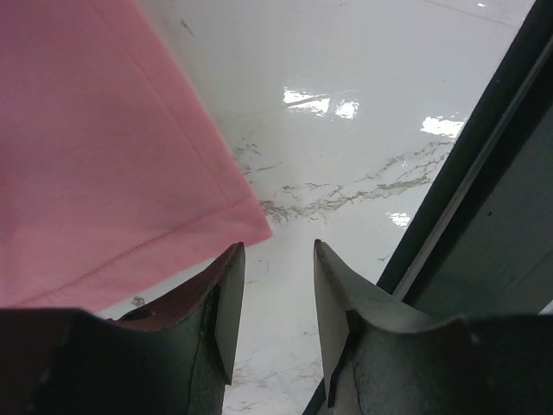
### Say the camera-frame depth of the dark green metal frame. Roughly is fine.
198 mm, roughly.

